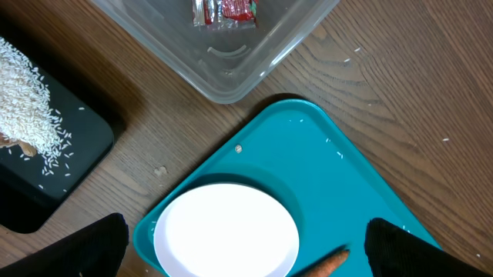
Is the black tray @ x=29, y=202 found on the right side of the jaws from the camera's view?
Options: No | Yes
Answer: No
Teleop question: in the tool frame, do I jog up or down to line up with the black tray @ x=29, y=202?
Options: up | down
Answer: down
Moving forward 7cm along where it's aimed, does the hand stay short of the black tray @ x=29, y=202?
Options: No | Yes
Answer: Yes
